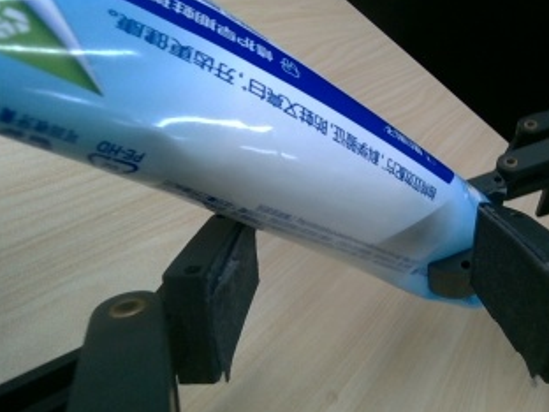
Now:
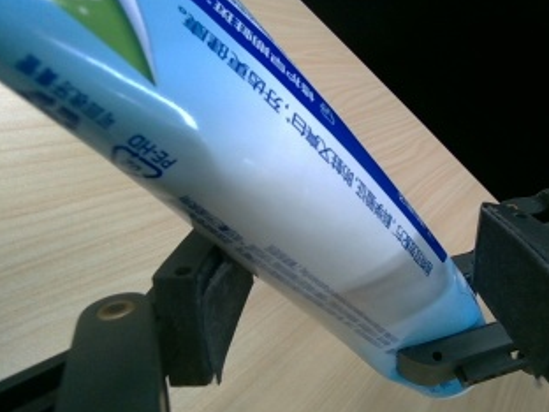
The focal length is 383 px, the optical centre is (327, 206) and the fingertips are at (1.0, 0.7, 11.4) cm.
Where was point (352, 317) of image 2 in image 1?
[365, 251]
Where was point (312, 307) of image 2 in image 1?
[325, 249]
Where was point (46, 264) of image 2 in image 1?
[57, 237]
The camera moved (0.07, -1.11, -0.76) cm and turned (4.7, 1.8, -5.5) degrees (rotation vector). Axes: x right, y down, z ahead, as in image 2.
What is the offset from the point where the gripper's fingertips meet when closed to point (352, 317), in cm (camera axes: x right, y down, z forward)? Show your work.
Same point in image 1: (365, 251)
Lens distortion: small
With the camera's turn undone = (365, 251) rotated by (-4.7, -1.8, 5.5) degrees = (347, 286)
Parallax in y = 286 - 317 = -31 px
Pixels from centre = 286 - 206 = 80 px
Depth = (focal length · move down - pixels from centre · move ahead) / parallax = (383 · (-1.11) - 80 · (-0.76)) / (-31) = (-425.13 - (-60.8)) / (-31) = -364.33 / (-31) = 11.8 cm
Right of the camera = (x - centre x) · depth / focal length = (352 - 327) · 11.8 / 383 = 0.8 cm
Down from the camera = (y - centre y) · depth / focal length = (317 - 206) · 11.8 / 383 = 3.4 cm
Offset = (right, down, depth) - fingertips = (0.8, 3.4, 11.8) - (1.0, 0.7, 11.4) = (-0.2, 2.7, 0.4) cm
Between the fingers? no
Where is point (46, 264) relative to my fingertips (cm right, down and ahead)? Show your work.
Same point in image 1: (57, 237)
Lens distortion: small
With the camera's turn undone = (57, 237) rotated by (-4.7, -1.8, 5.5) degrees = (33, 242)
Parallax in y = 242 - 264 = -22 px
Pixels from centre = 242 - 206 = 36 px
Depth = (focal length · move down - pixels from centre · move ahead) / parallax = (383 · (-1.11) - 36 · (-0.76)) / (-22) = (-425.13 - (-27.36)) / (-22) = -397.77 / (-22) = 18.1 cm
Right of the camera = (x - centre x) · depth / focal length = (46 - 327) · 18.1 / 383 = -13.3 cm
Down from the camera = (y - centre y) · depth / focal length = (264 - 206) · 18.1 / 383 = 2.7 cm
Offset = (right, down, depth) - fingertips = (-13.3, 2.7, 18.1) - (1.0, 0.7, 11.4) = (-14.3, 2.0, 6.7) cm
Between the fingers? no
